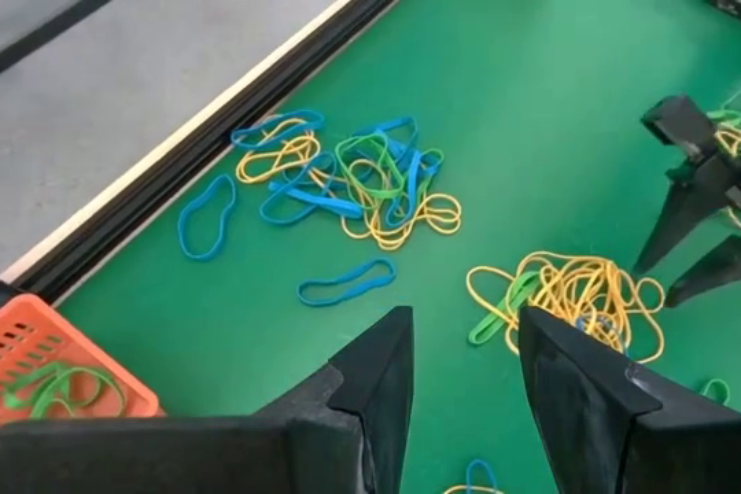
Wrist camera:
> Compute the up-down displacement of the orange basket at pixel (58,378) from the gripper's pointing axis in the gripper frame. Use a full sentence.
To bring the jaws onto the orange basket at pixel (58,378) vertically in the wrist view, the gripper should travel 11.9 centimeters down.
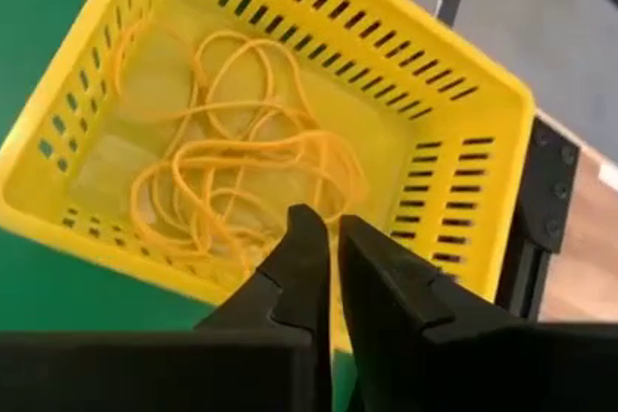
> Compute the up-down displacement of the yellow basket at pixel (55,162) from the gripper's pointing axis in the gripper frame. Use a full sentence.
To bring the jaws onto the yellow basket at pixel (55,162) vertically in the wrist view, the gripper should travel 0.6 centimeters up.
